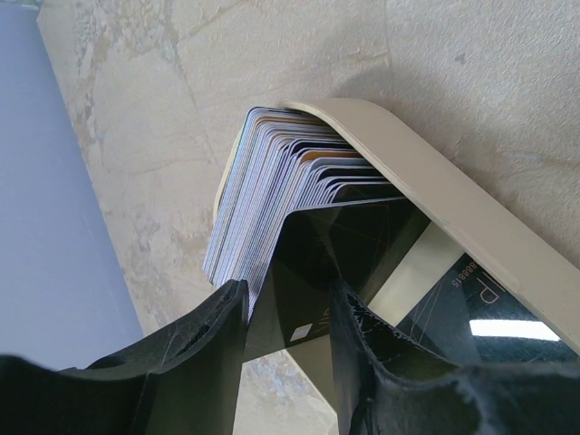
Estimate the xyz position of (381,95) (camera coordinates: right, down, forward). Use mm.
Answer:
(37, -48, 154)

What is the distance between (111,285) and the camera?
45.1cm

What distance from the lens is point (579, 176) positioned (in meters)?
0.114

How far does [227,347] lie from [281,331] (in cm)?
4.4

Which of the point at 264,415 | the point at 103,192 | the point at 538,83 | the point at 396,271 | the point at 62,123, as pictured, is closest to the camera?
the point at 538,83

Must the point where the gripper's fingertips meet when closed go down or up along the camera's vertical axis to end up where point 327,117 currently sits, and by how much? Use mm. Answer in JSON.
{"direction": "up", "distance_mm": 59}

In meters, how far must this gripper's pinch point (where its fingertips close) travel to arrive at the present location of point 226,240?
0.032

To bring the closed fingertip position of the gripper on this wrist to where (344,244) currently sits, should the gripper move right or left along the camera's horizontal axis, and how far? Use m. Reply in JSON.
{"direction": "right", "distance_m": 0.019}

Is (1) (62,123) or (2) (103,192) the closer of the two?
(2) (103,192)

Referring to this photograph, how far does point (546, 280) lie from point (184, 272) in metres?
0.269

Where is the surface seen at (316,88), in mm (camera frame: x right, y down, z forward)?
(12, -58, 176)

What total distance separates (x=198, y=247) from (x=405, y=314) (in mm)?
172

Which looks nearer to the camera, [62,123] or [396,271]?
[396,271]

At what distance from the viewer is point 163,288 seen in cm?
35.8

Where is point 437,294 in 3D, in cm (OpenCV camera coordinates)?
(6.0, 3.1, 15.5)

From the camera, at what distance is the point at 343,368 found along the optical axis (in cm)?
10.1

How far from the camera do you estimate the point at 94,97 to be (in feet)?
1.143

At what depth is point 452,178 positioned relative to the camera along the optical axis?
0.412 feet

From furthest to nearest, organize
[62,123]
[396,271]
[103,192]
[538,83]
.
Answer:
[62,123]
[103,192]
[396,271]
[538,83]

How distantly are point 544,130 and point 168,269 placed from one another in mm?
298

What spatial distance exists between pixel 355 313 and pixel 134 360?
0.183ft

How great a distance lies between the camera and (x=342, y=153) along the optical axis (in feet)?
0.438

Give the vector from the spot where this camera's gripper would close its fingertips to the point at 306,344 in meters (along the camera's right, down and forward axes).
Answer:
(0.008, 0.028, 0.017)

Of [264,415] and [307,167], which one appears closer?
[307,167]

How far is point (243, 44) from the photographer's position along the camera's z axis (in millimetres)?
201

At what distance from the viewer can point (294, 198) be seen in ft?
0.422

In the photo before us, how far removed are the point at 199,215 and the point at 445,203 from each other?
200 mm
